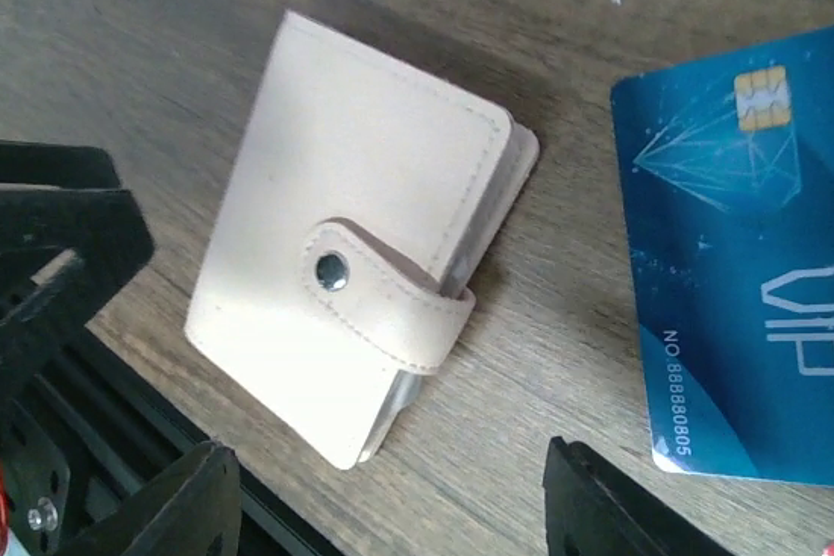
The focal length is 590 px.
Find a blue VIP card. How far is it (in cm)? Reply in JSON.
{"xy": [743, 146], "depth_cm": 11.5}
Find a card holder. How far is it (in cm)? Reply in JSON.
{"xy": [376, 181], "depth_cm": 14.3}
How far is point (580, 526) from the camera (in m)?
0.078
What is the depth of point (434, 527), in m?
0.164
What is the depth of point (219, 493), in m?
0.083
